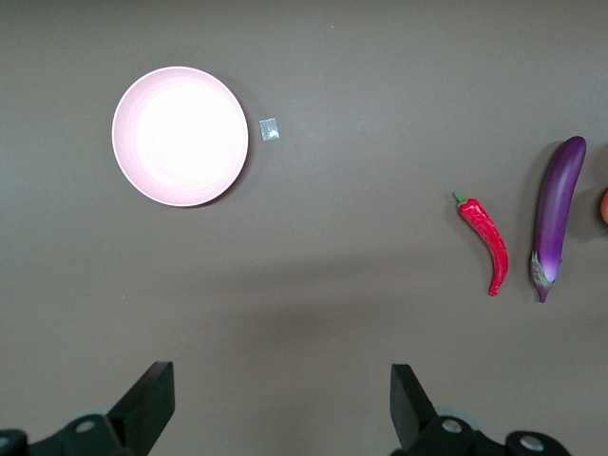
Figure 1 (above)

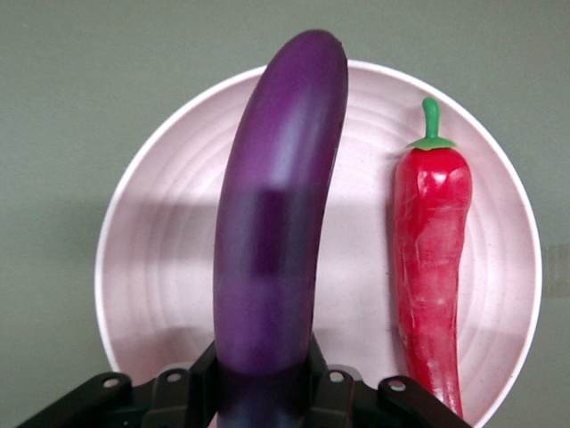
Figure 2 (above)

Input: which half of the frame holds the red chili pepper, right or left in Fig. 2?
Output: Right
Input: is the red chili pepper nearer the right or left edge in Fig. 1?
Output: Right
